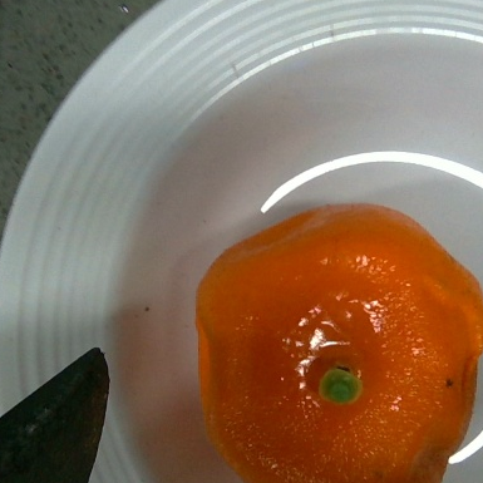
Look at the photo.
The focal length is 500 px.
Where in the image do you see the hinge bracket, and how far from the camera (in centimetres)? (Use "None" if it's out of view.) None
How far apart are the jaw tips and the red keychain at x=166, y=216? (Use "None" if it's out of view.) None
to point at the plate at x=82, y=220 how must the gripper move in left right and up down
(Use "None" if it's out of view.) left 6.0 cm and up 1.2 cm
